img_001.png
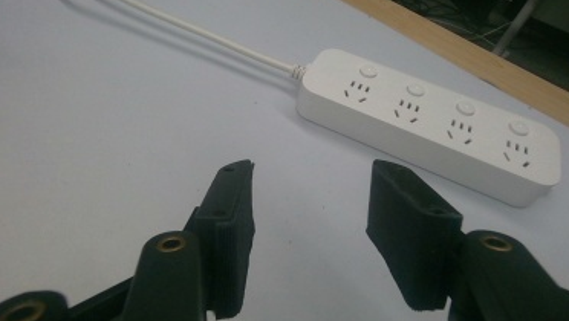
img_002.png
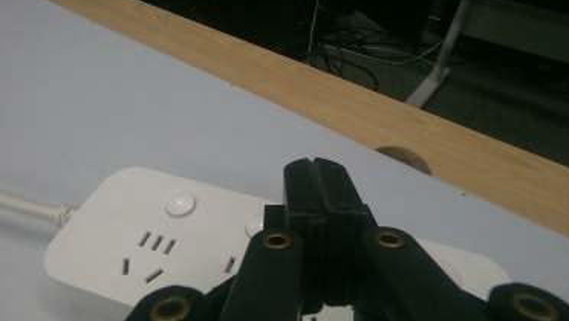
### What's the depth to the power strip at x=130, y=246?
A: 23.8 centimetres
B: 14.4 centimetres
B

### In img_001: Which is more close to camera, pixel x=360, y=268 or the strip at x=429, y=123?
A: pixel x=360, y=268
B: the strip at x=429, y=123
A

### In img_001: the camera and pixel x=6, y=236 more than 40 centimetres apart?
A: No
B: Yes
A

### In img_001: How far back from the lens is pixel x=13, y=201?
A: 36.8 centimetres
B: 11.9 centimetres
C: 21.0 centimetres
C

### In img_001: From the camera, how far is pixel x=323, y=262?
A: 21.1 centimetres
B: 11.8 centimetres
A

